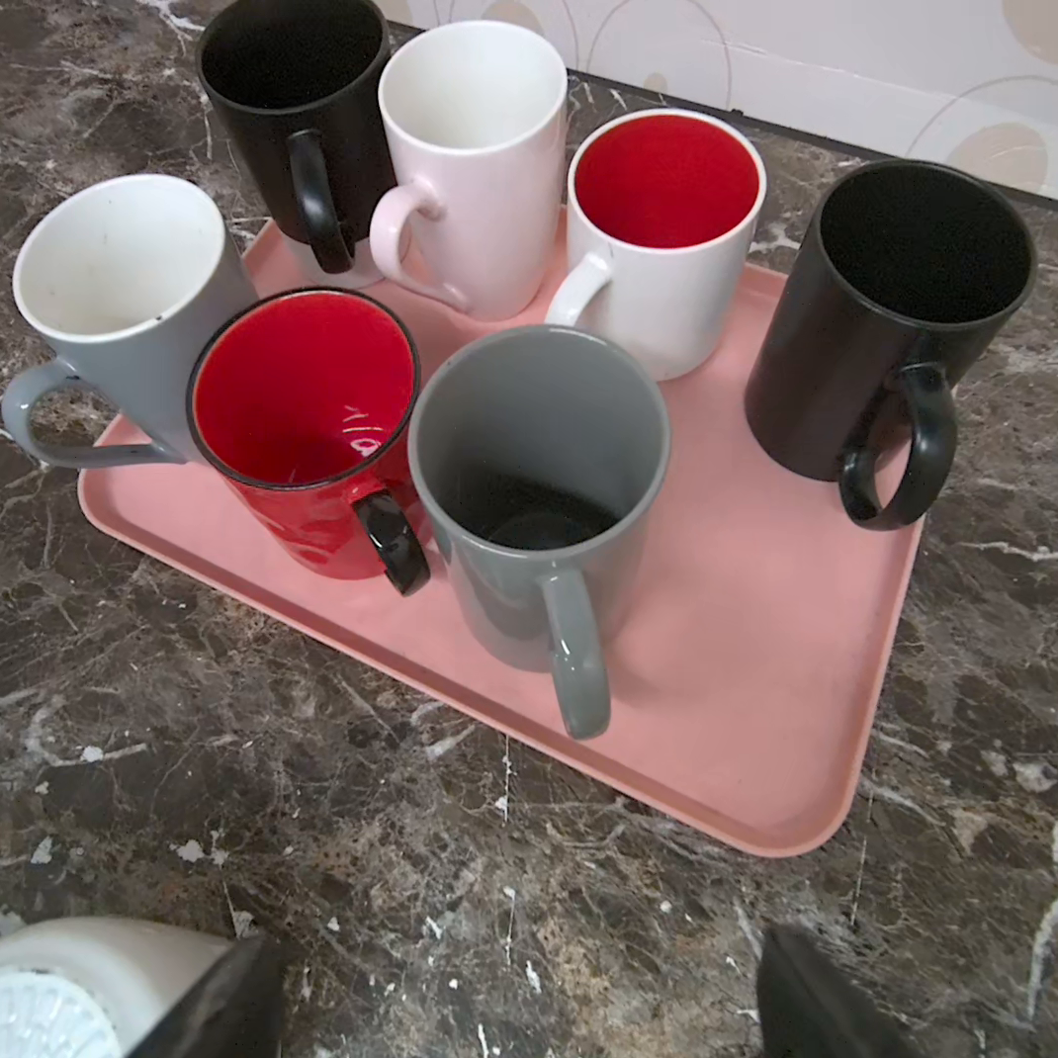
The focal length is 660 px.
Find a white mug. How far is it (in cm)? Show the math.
Position in the image: (475, 80)
Edge pixels: (393, 164), (563, 174)
Span in the image = √((563 - 393)² + (174 - 164)²) = 170 px
Physical span ≈ 7.4 cm
Depth = focal length · physical span / span in the image = 660 · 7.4 / 170 = 28.7 cm
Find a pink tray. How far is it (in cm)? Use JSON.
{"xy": [746, 657], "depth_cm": 29.0}
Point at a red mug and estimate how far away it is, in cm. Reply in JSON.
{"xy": [304, 385], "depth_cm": 29.1}
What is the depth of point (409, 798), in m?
0.277
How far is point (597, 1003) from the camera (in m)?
0.247
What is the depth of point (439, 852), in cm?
26.9
